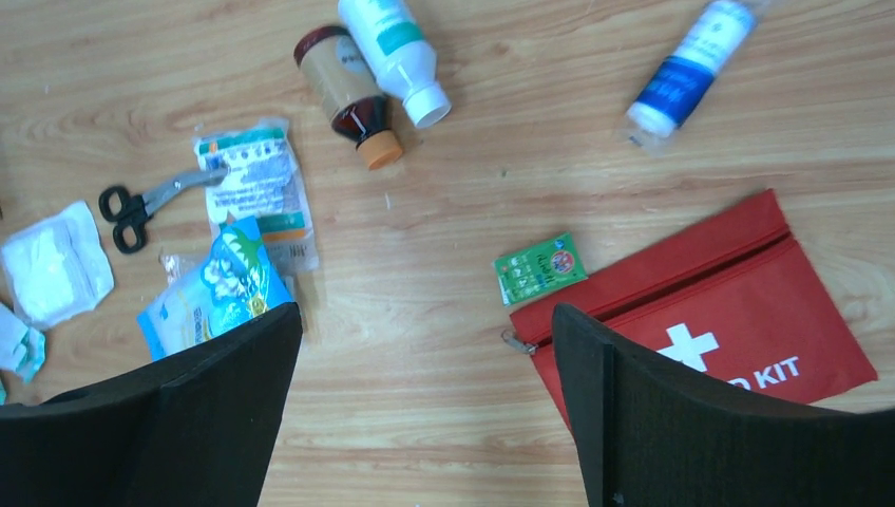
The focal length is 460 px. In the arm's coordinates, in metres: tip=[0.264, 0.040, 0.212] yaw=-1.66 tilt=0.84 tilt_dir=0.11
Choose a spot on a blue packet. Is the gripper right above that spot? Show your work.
Blue packet: at (231, 287)
Going straight down, the gripper lands at: (490, 267)
Offset right in the picture ≈ -0.196 m
Offset up in the picture ≈ -0.018 m
Picture right, in the arm's axes = (cos(yaw), sin(yaw)) = (cos(-1.66), sin(-1.66)) = (-0.089, -0.996)
Picture up, in the arm's axes = (-sin(yaw), cos(yaw)) = (0.996, -0.089)
Move = offset right × picture right + offset up × picture up = -0.196 × (-0.089, -0.996) + (-0.018) × (0.996, -0.089) = (0.000, 0.197) m
New position = tip + move = (0.264, 0.040) + (0.000, 0.197) = (0.264, 0.237) m
Length of the move = √(0.000² + 0.197²) = 0.197 m
Lined up (within 0.02 m)? 0.197 ≥ 0.02, so no
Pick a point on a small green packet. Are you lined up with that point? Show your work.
Small green packet: at (538, 269)
Going straight down, the gripper lands at: (490, 267)
Offset right in the picture ≈ 0.033 m
Offset up in the picture ≈ -0.002 m
Picture right, in the arm's axes = (cos(yaw), sin(yaw)) = (cos(-1.66), sin(-1.66)) = (-0.089, -0.996)
Picture up, in the arm's axes = (-sin(yaw), cos(yaw)) = (0.996, -0.089)
Move = offset right × picture right + offset up × picture up = 0.033 × (-0.089, -0.996) + (-0.002) × (0.996, -0.089) = (-0.005, -0.033) m
New position = tip + move = (0.264, 0.040) + (-0.005, -0.033) = (0.259, 0.007) m
Length of the move = √((-0.005)² + (-0.033)²) = 0.033 m
Lined up (within 0.02 m)? 0.033 ≥ 0.02, so no
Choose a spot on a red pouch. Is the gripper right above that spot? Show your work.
Red pouch: at (716, 298)
Going straight down, the gripper lands at: (490, 267)
Offset right in the picture ≈ 0.145 m
Offset up in the picture ≈ -0.018 m
Picture right, in the arm's axes = (cos(yaw), sin(yaw)) = (cos(-1.66), sin(-1.66)) = (-0.089, -0.996)
Picture up, in the arm's axes = (-sin(yaw), cos(yaw)) = (0.996, -0.089)
Move = offset right × picture right + offset up × picture up = 0.145 × (-0.089, -0.996) + (-0.018) × (0.996, -0.089) = (-0.031, -0.143) m
New position = tip + move = (0.264, 0.040) + (-0.031, -0.143) = (0.233, -0.103) m
Length of the move = √((-0.031)² + (-0.143)²) = 0.146 m
Lined up (within 0.02 m)? 0.146 ≥ 0.02, so no
